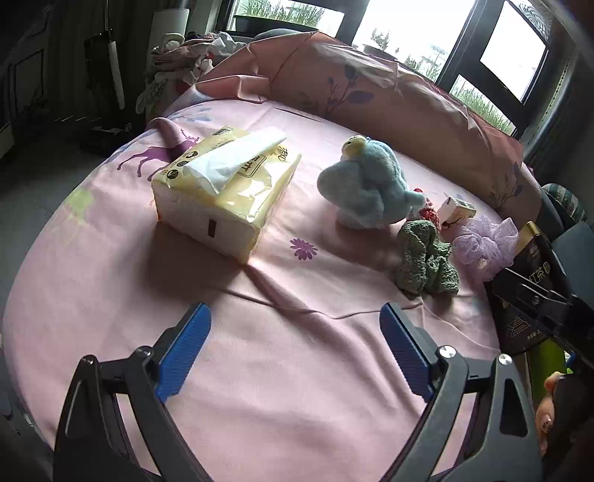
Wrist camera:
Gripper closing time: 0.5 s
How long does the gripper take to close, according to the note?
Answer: 0.5 s
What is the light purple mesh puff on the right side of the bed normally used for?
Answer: It is normally used for lathering soap and scrubbing the body while washing.
If I'm looking through this camera, how far away is the light blue plush toy at [368, 189] in inches? Answer in a sentence.
Answer: The light blue plush toy at [368, 189] appears at a camera distance of 8.1 inches.
Could you tell me how far apart the light blue plush toy at [368, 189] and the yellow tissue pack at [223, 193] really are in inches? Answer in a sentence.
Answer: The distance of the light blue plush toy at [368, 189] from the yellow tissue pack at [223, 193] is about 5.2 inches.
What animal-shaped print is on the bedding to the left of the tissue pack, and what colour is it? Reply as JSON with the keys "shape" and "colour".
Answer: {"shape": "horse-like animal", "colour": "purple"}
distance camera the spot at pixel [253, 329]
In inches, please. Answer in a sentence.
Answer: The camera sees the spot at pixel [253, 329] at a depth of 5.7 inches.
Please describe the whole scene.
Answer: A gripper with blue pads on its two jaws is held over a bed covered in pink fabric. A pack of tissues, a soft toy, a crumpled green cloth, a mesh puff and a few other small items lie on the bed. Windows with green plants outside or on the sill let in light at the back.
